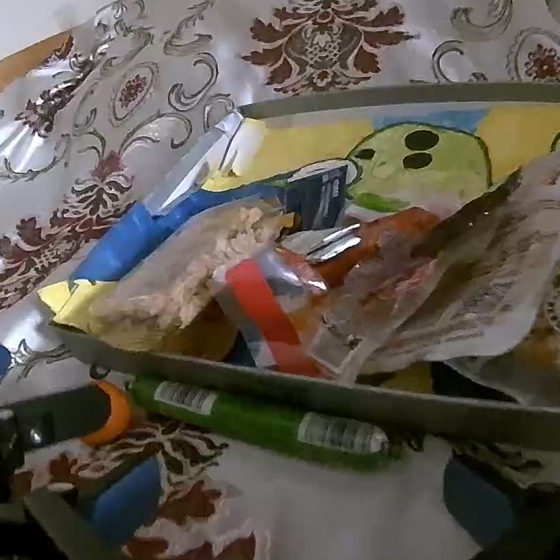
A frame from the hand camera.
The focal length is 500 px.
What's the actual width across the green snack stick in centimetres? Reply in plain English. The green snack stick: about 1.8 cm.
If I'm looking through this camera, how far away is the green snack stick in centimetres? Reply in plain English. About 18.9 cm from the camera.
